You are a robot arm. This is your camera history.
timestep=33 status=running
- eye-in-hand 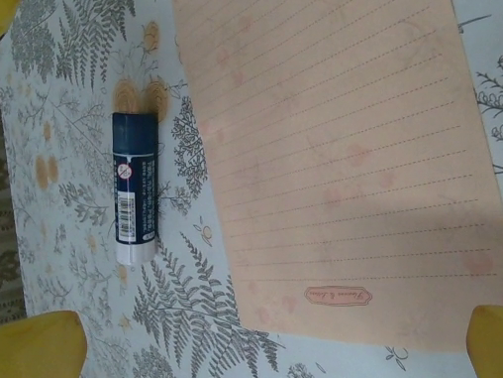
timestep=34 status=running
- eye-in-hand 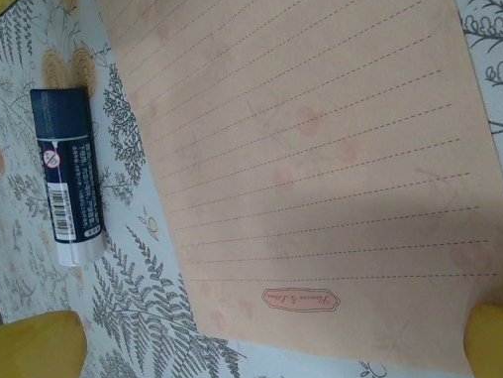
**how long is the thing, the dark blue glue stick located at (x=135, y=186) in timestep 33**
96 mm

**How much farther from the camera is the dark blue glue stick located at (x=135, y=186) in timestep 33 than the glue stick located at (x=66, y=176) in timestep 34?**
37 mm

